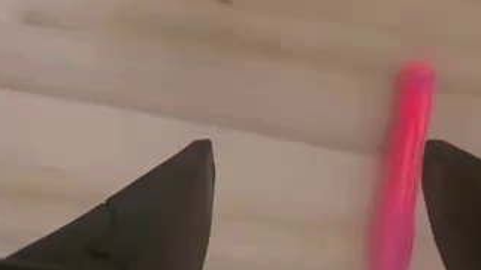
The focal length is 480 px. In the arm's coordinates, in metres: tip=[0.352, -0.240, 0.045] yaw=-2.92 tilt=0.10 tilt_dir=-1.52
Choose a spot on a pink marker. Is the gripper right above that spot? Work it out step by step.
Pink marker: at (396, 179)
Going straight down, the gripper lands at: (306, 97)
Error right in the image: about 0.031 m
Error up in the image: about -0.028 m
Image right, in the arm's axes = (cos(yaw), sin(yaw)) = (cos(-2.92), sin(-2.92)) = (-0.976, -0.220)
Image up, in the arm's axes = (-sin(yaw), cos(yaw)) = (0.220, -0.976)
Move = error right * image right + error up * image up = 0.031 * (-0.976, -0.220) + (-0.028) * (0.220, -0.976) = (-0.036, 0.021) m
Goal = tip + move = (0.352, -0.240) + (-0.036, 0.021) = (0.316, -0.219) m
Distance to move = sqrt((-0.036)^2 + 0.021^2) = 0.042 m
Lined up (within 0.02 m)? 0.042 >= 0.02, so no
